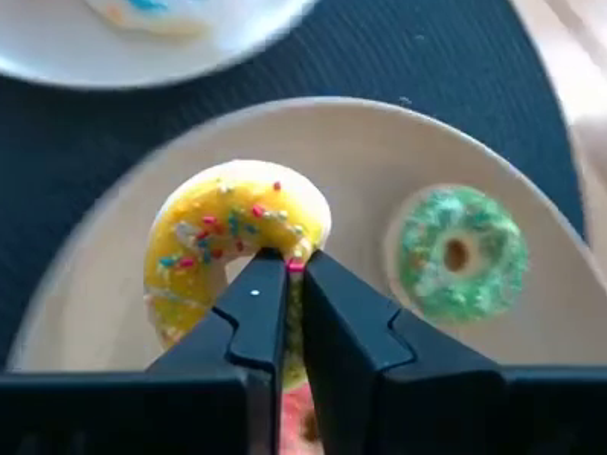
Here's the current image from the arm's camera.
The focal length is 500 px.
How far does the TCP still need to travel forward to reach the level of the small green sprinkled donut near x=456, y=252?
Still 59 millimetres.
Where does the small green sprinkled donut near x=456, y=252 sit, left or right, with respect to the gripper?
From what I can see, right.
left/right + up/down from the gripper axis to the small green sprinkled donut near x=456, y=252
It's 63 millimetres to the right and 30 millimetres down.
